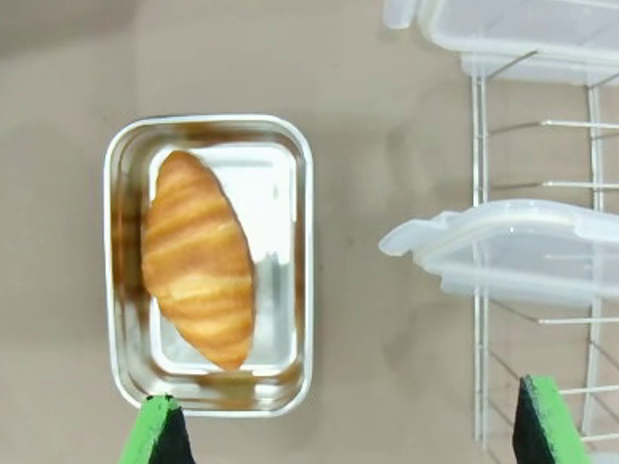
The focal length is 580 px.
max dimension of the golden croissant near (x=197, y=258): 0.125 metres
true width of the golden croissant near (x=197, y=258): 0.068 metres
